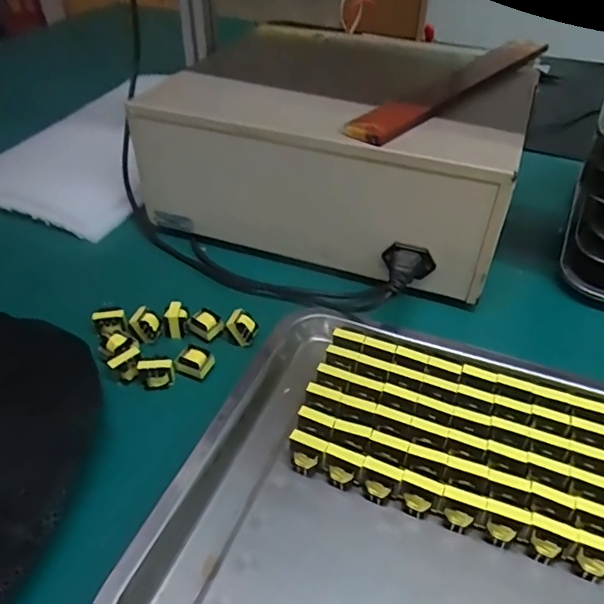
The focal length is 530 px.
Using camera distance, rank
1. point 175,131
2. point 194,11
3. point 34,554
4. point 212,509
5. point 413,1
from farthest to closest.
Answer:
point 413,1, point 194,11, point 175,131, point 212,509, point 34,554

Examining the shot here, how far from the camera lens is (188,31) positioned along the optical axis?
58.2 cm

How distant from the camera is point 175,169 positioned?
1.702ft

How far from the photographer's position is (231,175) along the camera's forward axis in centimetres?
53.1

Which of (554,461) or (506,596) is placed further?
(554,461)

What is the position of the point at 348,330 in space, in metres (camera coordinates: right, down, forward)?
(0.036, 0.023, 0.416)

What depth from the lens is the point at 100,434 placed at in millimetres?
346

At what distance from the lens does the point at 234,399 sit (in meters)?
0.369

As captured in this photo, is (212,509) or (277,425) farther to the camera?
(277,425)

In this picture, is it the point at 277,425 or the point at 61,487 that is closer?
the point at 61,487

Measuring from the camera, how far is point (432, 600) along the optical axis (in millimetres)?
289

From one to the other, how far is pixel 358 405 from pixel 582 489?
0.473 ft

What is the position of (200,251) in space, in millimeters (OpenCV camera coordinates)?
(-103, -51, 539)

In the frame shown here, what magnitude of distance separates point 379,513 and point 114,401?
0.195 meters

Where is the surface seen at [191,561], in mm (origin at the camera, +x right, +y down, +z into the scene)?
(-62, 147, 299)

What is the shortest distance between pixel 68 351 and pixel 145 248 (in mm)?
221

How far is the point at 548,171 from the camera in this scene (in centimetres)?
69.3

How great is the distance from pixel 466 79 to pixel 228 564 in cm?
48.3

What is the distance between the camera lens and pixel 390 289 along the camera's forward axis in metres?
0.426

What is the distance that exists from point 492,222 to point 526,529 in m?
0.222

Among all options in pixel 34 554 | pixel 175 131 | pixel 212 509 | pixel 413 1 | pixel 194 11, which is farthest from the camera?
pixel 413 1

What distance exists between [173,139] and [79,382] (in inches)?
10.03

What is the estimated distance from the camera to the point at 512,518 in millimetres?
304
